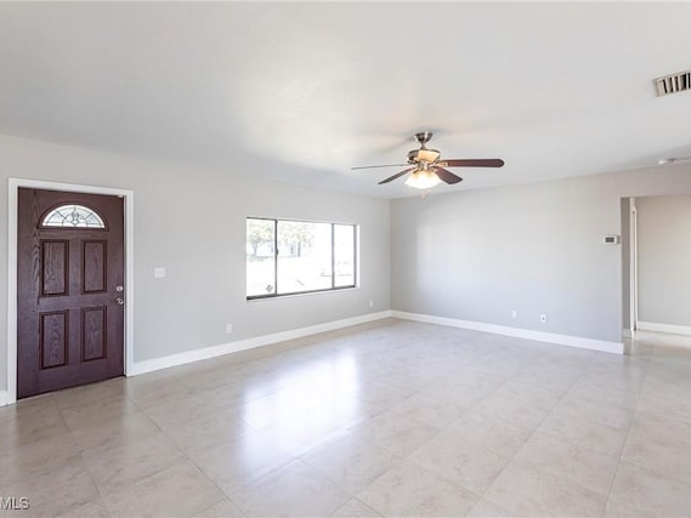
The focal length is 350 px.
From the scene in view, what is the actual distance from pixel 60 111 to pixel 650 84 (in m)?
4.43

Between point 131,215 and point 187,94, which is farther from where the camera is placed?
point 131,215

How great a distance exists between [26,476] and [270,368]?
2462mm

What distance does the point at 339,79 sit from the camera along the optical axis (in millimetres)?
2354

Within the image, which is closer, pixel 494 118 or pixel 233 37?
pixel 233 37

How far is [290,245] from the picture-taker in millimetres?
6045

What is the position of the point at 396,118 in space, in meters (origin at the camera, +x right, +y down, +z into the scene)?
(0.43, -1.21, 3.05)

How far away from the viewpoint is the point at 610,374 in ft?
14.1

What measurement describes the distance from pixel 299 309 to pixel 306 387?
234 centimetres

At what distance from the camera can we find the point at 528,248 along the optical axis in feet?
19.6

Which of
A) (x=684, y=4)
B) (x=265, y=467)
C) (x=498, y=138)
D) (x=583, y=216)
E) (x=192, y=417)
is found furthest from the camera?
(x=583, y=216)

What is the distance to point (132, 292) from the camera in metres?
4.14

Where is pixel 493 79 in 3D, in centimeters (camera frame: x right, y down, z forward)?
(99, -121, 240)

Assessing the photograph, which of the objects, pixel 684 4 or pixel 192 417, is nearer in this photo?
pixel 684 4

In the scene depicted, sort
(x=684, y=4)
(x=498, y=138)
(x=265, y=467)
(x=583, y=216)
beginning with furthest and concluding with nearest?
(x=583, y=216) → (x=498, y=138) → (x=265, y=467) → (x=684, y=4)

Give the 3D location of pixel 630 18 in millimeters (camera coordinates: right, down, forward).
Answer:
(1424, -1203, 1810)

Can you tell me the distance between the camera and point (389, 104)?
2.77 m

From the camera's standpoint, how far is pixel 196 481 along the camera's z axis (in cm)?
223

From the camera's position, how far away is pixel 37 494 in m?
2.09

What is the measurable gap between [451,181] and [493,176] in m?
1.95

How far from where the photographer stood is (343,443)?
2.71 meters

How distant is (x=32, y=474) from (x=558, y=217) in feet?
22.2

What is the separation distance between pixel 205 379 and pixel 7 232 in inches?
96.9
